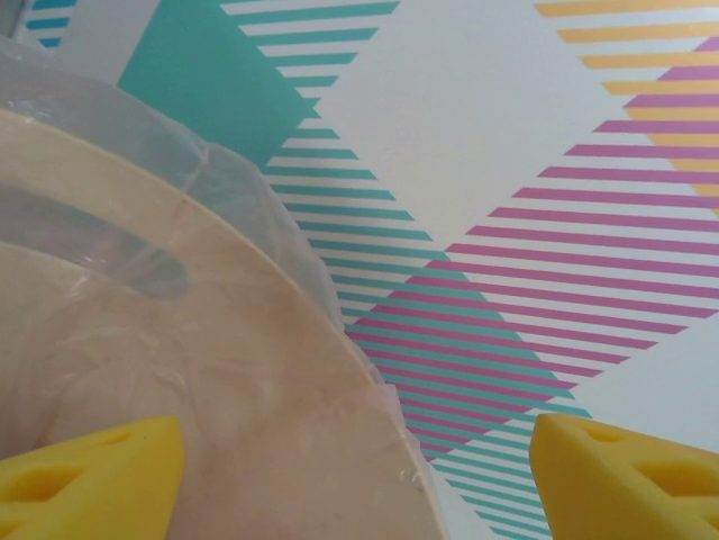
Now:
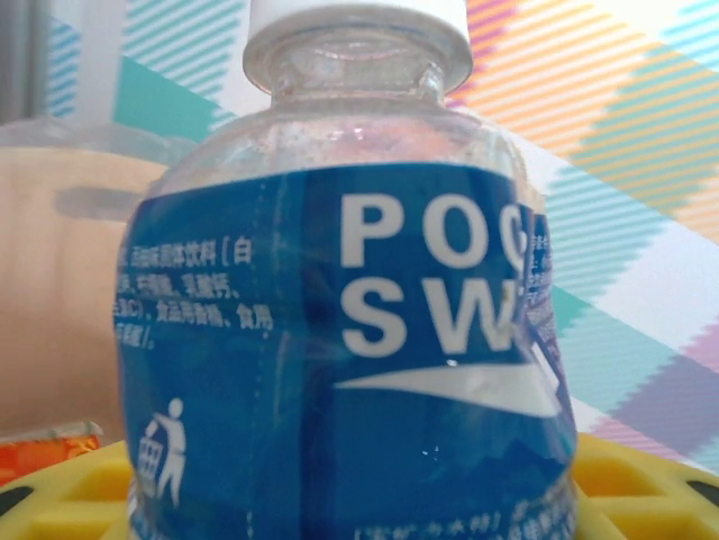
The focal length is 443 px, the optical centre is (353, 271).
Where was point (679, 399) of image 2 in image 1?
out of view
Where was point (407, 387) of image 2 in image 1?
out of view
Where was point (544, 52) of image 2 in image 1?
out of view
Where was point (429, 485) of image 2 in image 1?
out of view
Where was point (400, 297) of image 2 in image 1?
out of view
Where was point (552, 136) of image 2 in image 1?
out of view
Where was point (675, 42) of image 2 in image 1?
out of view
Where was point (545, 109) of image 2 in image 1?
out of view
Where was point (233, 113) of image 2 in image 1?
[336, 134]
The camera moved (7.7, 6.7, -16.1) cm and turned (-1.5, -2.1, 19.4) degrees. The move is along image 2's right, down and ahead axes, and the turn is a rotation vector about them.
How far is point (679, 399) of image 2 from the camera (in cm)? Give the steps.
Match in image 1: out of view, so can't triangulate
Estimated depth ≈ 38.7 cm
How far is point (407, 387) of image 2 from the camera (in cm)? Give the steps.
Match in image 1: out of view, so can't triangulate
Estimated depth ≈ 5.2 cm
